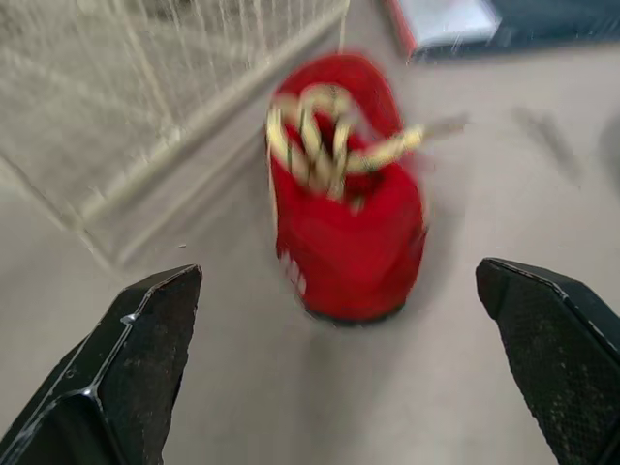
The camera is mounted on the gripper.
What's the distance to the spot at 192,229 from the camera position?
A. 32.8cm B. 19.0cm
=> B
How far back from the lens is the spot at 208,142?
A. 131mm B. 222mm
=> B
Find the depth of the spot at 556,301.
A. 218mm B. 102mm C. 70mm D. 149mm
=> C
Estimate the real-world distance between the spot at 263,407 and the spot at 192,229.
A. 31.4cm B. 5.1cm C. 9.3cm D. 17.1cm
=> C
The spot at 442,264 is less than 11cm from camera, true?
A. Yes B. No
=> B
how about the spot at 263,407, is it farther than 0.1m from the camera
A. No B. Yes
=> B
